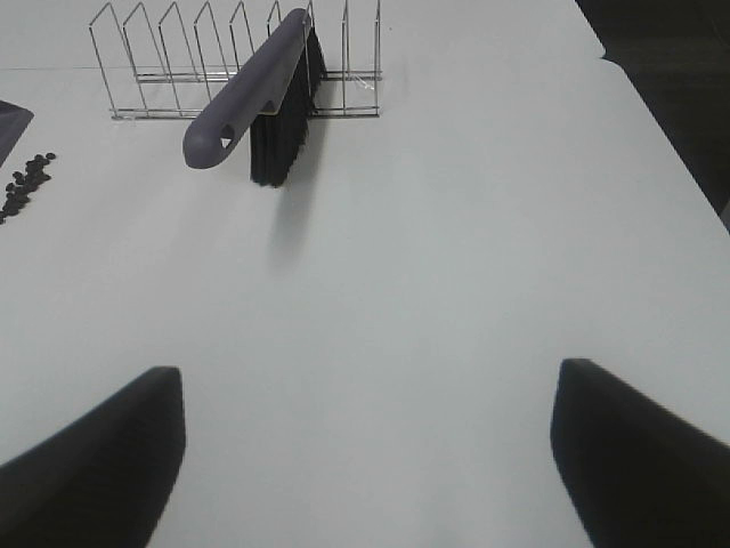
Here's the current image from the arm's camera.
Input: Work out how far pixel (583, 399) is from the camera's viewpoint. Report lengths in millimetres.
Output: 105 millimetres.
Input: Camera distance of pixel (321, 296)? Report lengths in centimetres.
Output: 45.8 centimetres.
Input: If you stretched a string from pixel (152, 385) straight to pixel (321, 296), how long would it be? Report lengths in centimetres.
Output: 35.4 centimetres.
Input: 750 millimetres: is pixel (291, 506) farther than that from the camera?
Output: No.
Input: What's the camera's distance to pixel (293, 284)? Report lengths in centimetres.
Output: 46.7 centimetres.
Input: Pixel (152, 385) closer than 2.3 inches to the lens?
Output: No.
